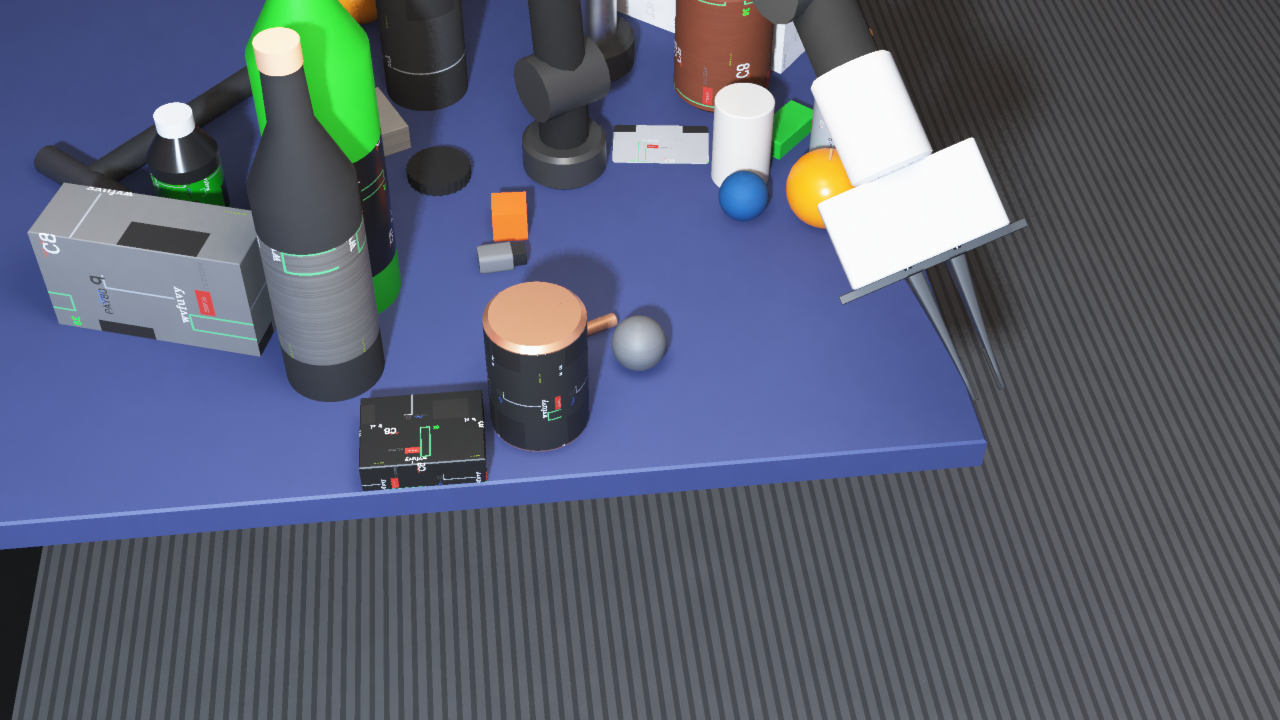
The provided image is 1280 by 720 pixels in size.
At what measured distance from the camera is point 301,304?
115.2 cm

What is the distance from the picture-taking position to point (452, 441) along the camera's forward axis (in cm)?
116.3

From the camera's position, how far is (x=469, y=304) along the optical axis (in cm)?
130.1

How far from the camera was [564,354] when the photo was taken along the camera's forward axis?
1.123 m

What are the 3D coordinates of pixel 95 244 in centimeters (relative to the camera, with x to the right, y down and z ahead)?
(-40.9, -8.7, 120.6)

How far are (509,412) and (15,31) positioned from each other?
74.6 cm

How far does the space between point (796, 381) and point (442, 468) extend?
0.284m

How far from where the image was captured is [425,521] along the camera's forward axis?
1964 mm

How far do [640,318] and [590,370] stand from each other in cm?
5.9

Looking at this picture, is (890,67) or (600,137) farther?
(600,137)

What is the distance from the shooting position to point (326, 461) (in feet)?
3.881

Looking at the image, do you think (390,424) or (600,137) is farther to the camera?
(600,137)

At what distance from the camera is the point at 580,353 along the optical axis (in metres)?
1.140

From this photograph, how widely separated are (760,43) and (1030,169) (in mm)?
1127

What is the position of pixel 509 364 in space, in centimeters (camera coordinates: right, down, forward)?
(-9.1, 0.3, 112.6)

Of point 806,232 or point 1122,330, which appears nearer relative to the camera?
point 806,232

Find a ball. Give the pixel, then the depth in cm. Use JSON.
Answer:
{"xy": [743, 195], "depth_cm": 134.5}

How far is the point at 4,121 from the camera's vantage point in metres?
1.467

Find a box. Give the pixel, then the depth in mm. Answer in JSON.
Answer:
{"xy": [422, 440], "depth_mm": 1163}
